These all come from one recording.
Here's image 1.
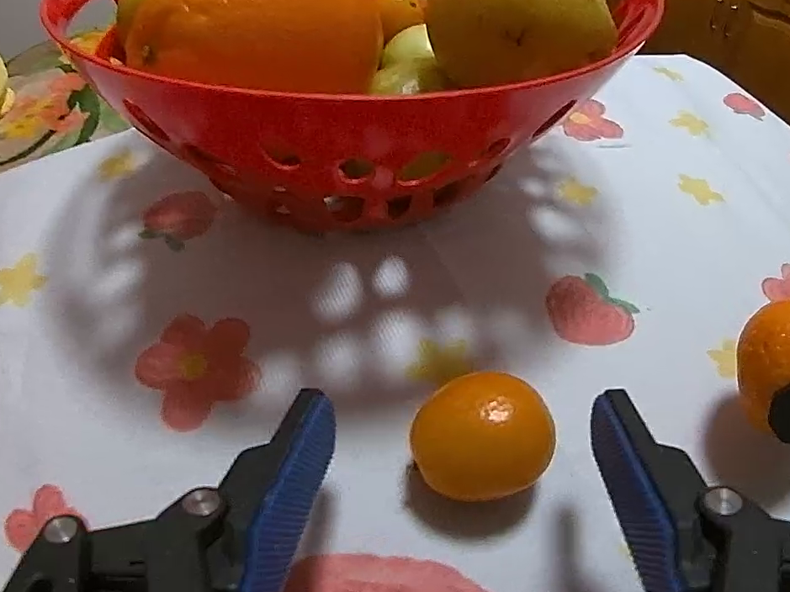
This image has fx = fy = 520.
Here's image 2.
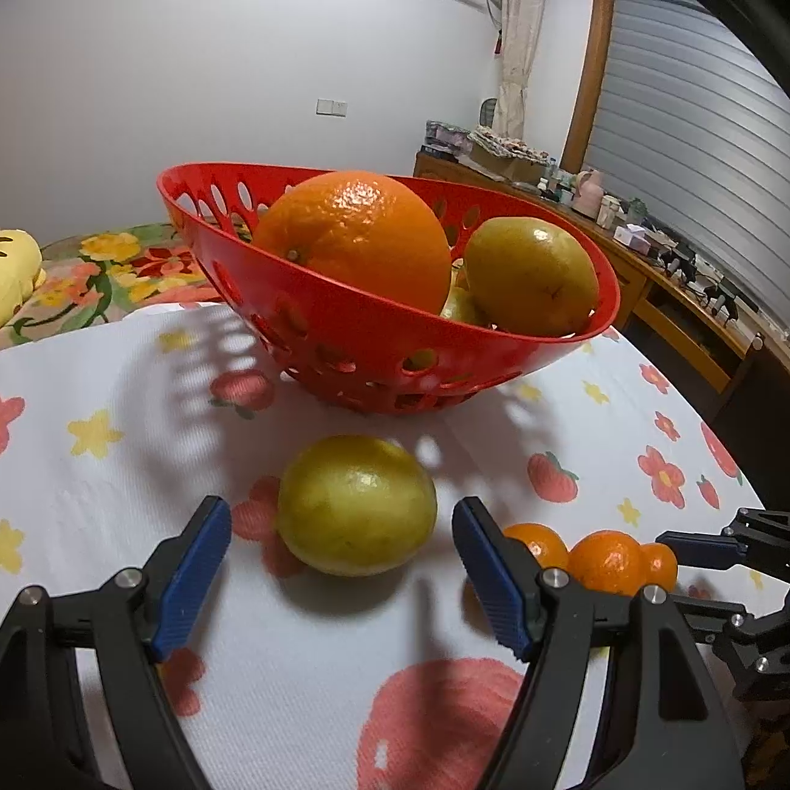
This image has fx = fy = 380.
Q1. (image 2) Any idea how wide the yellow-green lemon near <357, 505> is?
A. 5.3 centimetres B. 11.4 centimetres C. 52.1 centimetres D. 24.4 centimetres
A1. A.

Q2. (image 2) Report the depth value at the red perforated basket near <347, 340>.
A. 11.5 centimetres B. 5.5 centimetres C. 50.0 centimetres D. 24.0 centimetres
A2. A.

